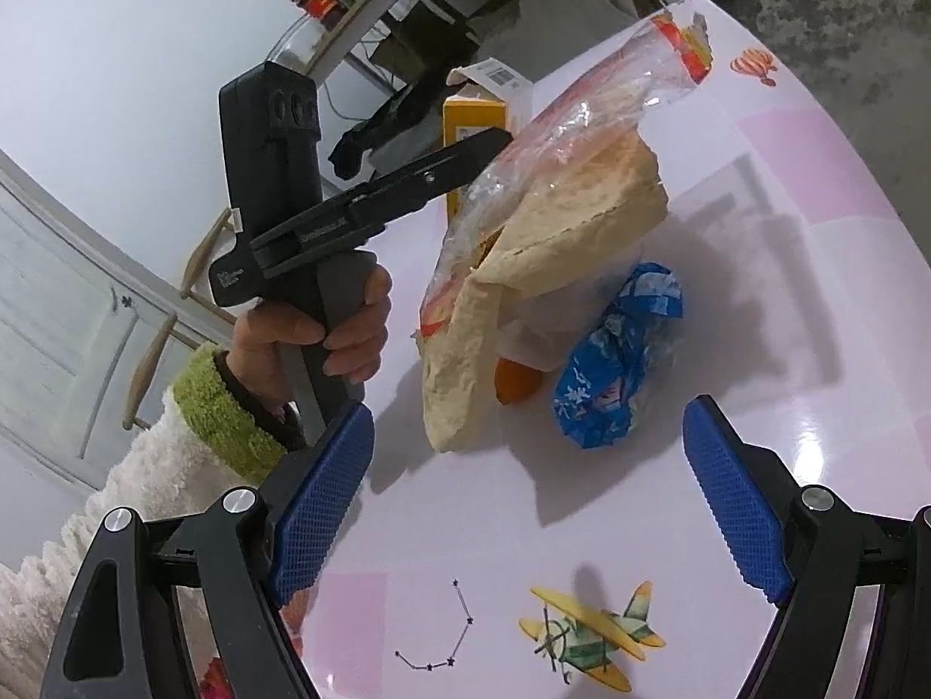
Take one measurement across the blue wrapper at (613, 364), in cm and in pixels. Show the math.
True span ≈ 8.3 cm
Endpoints: (577, 442), (659, 265)
Apparent span = √((659 - 577)² + (442 - 265)²) = 195 px
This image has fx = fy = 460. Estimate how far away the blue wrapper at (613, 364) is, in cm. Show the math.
Depth = focal length × true span / apparent span = 460 × 8.3 / 195 = 19.6 cm
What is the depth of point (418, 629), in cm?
20.9
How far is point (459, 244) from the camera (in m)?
0.149
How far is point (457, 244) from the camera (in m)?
0.150
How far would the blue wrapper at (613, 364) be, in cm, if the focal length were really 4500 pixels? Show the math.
Depth = focal length × true span / apparent span = 4500 × 8.3 / 195 = 191.5 cm
